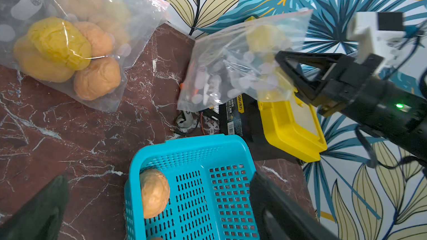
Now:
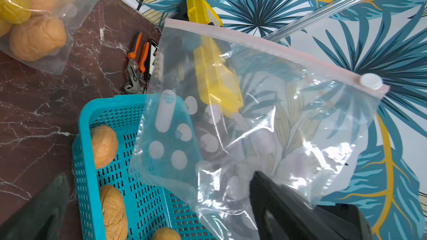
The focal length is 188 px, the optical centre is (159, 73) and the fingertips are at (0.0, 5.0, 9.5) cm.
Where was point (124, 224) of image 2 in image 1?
out of view
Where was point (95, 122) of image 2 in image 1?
[146, 166]
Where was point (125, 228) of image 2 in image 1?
out of view
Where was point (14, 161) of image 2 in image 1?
[72, 201]
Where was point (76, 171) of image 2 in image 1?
[127, 217]
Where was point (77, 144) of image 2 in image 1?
[128, 191]
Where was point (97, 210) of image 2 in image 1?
out of view
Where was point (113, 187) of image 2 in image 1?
[163, 238]
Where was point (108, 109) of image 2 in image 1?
[160, 155]
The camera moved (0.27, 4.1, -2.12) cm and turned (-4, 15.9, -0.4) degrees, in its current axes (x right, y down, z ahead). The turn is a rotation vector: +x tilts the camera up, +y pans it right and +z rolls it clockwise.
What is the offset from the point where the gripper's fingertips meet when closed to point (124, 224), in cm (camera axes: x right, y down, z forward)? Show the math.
Match in image 1: out of view, so can't triangulate
Depth ≈ 28.2 cm
Right of the camera ≈ -5.2 cm
Down from the camera ≈ 21.4 cm
From the fingertips = (right, down, depth) - fingertips = (-5.2, 21.4, 28.2) - (0.0, 5.0, 9.5) = (-5.2, 16.4, 18.7) cm
Would closing now pinch that exact spot? no
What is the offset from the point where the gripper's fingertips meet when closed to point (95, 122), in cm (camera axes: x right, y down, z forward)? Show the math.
Match in image 1: (146, 166)
Lens distortion: small, but non-square pixels can throw off triangulation
Depth ≈ 31.2 cm
Right of the camera ≈ -10.5 cm
Down from the camera ≈ 7.7 cm
From the fingertips = (right, down, depth) - fingertips = (-10.5, 7.7, 31.2) - (0.0, 5.0, 9.5) = (-10.5, 2.7, 21.7) cm
Would closing now pinch that exact spot? no
